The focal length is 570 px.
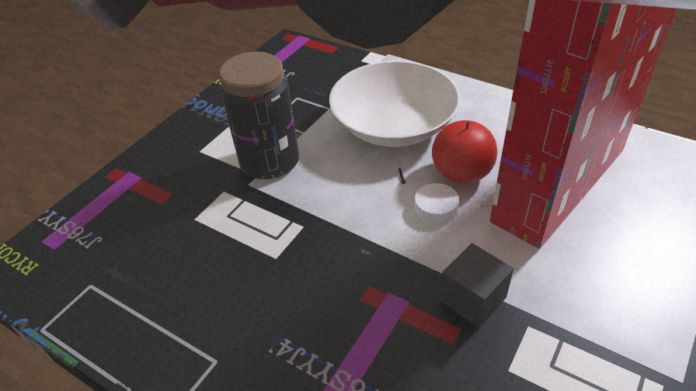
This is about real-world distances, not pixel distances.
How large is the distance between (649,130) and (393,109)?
303 mm

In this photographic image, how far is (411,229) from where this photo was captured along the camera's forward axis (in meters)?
0.580

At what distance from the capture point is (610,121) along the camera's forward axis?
53.0 centimetres

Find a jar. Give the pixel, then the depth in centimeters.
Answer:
[259,114], 57.3 centimeters

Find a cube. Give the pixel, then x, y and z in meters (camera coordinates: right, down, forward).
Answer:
(475, 284), at (0.107, 0.075, 0.475)

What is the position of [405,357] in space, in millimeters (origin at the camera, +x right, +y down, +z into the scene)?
(49, 137, 479)

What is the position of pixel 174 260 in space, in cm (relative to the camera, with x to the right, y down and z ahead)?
(-17.4, 6.5, 56.9)

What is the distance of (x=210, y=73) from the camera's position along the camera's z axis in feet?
8.126

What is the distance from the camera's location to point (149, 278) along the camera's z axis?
0.554m

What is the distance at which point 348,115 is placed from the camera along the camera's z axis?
69.2cm

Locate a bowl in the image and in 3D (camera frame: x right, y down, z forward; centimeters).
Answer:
[394,102], at (6.0, -11.9, 72.5)

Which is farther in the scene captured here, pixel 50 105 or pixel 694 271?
pixel 50 105

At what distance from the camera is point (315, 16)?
0.242 meters

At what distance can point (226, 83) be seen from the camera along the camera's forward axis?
55.9cm

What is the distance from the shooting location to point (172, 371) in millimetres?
482

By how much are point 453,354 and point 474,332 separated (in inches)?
1.14

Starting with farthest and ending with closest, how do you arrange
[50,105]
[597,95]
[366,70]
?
1. [50,105]
2. [366,70]
3. [597,95]

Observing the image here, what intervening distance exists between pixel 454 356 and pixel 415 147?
0.896 feet

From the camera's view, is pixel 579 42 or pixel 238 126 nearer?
pixel 579 42

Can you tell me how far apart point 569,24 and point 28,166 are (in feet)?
7.106

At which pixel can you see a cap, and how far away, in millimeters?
[436, 203], 582 millimeters
